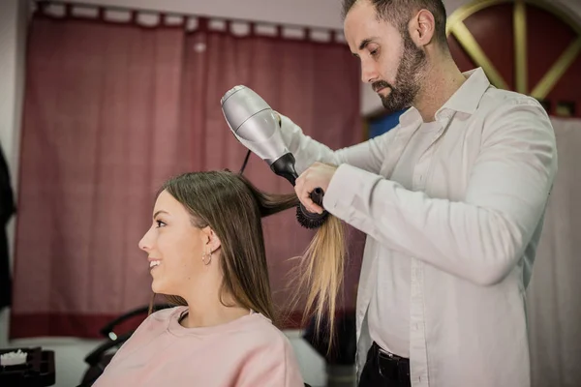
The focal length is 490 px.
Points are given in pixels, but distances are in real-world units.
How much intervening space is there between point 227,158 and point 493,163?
2093 millimetres

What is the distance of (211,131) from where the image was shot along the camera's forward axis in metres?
2.94

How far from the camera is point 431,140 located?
4.30 ft

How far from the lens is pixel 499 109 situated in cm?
115

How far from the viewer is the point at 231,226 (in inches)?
51.3

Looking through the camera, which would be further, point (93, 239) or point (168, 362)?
point (93, 239)

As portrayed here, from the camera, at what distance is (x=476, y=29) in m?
2.52

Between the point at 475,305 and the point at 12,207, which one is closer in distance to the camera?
the point at 475,305

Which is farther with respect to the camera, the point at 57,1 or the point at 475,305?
the point at 57,1

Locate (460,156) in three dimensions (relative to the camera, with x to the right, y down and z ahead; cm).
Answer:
(43, -9, 122)

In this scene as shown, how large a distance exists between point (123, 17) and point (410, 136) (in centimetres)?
212

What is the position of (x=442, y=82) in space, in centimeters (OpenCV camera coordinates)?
(41, -30, 131)

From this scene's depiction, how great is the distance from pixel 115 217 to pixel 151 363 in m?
1.72

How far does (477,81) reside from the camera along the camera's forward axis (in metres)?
1.29

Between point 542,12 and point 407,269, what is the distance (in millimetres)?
2140

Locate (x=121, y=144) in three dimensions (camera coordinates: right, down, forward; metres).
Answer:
(-0.98, -0.28, 2.82)

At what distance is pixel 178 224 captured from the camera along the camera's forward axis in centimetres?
128

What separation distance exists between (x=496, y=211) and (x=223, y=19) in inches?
95.7

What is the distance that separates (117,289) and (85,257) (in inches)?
10.0

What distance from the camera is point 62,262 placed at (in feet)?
8.95

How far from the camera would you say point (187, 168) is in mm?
2908
